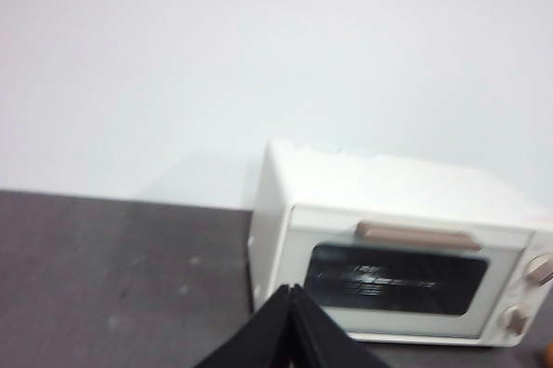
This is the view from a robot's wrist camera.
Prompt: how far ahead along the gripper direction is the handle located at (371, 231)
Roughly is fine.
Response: around 30 centimetres

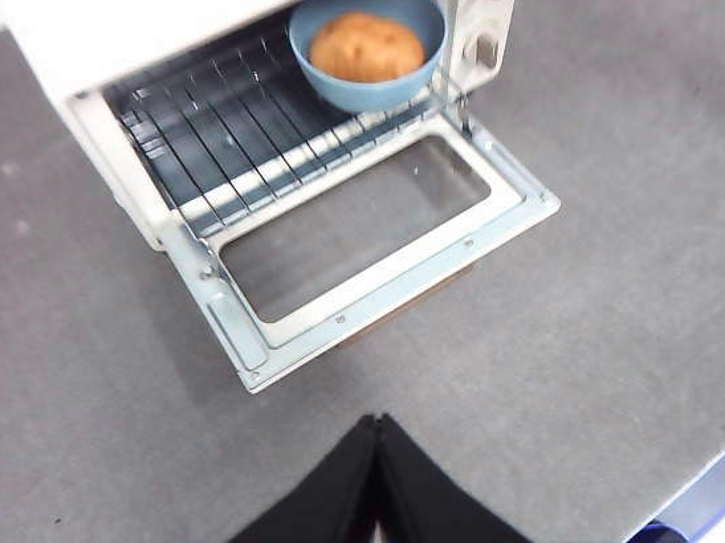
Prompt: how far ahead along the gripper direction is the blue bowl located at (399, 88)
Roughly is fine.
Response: around 39 centimetres

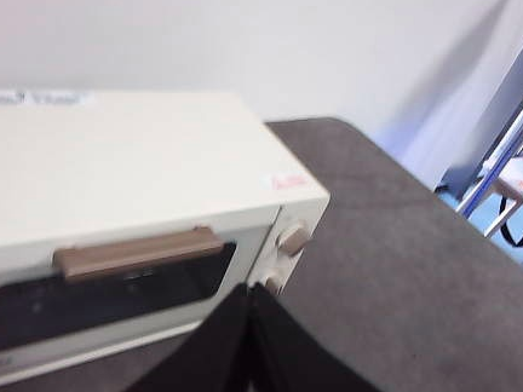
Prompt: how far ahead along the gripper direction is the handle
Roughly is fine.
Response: around 28 centimetres

